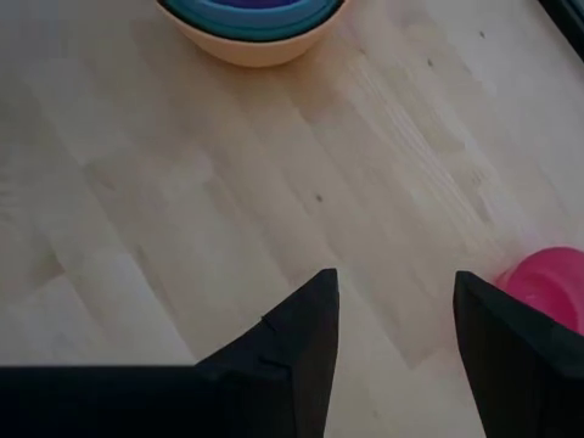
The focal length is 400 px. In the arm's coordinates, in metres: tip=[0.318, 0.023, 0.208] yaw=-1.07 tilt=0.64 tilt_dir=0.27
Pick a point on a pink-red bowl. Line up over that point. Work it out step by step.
Pink-red bowl: at (566, 298)
Spot straight below the gripper: (320, 312)
Offset right in the picture ≈ 0.208 m
Offset up in the picture ≈ 0.012 m
Picture right, in the arm's axes = (cos(yaw), sin(yaw)) = (cos(-1.07), sin(-1.07)) = (0.480, -0.877)
Picture up, in the arm's axes = (-sin(yaw), cos(yaw)) = (0.877, 0.480)
Move = offset right × picture right + offset up × picture up = 0.208 × (0.480, -0.877) + 0.012 × (0.877, 0.480) = (0.110, -0.177) m
Target = tip + move = (0.318, 0.023) + (0.110, -0.177) = (0.428, -0.154) m
Length of the move = √(0.110² + (-0.177)²) = 0.208 m
Lined up before moving (within 0.02 m)? 0.208 ≥ 0.02, so no
